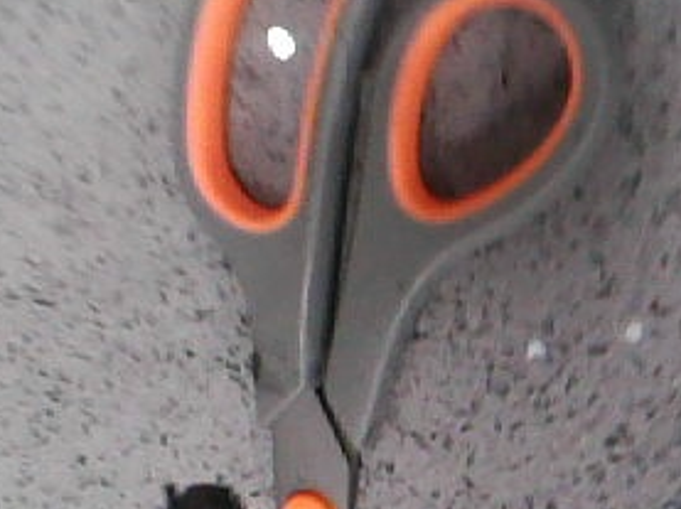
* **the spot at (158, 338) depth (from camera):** 0.245 m
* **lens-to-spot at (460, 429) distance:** 0.222 m
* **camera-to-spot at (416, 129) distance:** 0.210 m
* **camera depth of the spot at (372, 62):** 0.213 m
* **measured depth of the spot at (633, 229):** 0.203 m
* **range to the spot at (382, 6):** 0.209 m
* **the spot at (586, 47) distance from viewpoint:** 0.191 m
